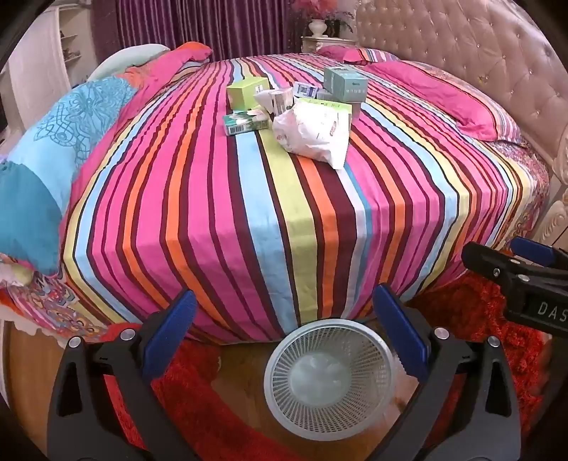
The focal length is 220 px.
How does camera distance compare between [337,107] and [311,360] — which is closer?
[337,107]

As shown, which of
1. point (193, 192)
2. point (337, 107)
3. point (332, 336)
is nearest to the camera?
point (193, 192)

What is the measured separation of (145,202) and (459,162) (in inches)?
20.22

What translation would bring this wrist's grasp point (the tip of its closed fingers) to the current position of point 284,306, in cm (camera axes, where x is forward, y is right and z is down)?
(18.2, 0.1, 7.9)

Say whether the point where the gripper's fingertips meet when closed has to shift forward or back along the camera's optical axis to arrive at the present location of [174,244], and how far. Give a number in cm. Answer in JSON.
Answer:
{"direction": "forward", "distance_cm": 8.9}

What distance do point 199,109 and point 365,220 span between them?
17.33 inches

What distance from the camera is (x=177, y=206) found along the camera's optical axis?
0.783 feet

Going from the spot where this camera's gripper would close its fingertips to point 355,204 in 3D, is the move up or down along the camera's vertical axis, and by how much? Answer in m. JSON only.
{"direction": "up", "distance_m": 0.065}

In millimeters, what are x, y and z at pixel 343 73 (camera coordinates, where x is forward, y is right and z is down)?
(290, 100, -267)

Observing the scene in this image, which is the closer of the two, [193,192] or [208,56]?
[193,192]

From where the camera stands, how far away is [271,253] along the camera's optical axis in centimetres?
23.9

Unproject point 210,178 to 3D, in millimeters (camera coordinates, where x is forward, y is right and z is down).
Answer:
(260, -92, -66)

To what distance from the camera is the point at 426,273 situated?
13.76 inches

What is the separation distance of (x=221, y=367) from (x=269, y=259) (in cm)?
49.0

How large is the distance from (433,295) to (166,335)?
527mm

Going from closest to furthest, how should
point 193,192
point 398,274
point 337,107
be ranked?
point 193,192 → point 337,107 → point 398,274

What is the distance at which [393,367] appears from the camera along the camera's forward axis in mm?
322

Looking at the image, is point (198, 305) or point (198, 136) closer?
point (198, 305)

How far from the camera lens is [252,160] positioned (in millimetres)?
276

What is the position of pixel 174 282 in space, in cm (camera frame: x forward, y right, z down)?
(24.0, -13.4, 6.4)

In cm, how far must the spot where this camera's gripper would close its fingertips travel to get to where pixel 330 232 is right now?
12.4

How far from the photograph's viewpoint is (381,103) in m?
0.441

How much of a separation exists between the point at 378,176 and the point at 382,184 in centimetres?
1.4

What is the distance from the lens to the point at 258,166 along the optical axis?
268 millimetres

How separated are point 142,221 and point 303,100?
0.293m

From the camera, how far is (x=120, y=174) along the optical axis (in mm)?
283

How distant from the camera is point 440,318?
349 millimetres
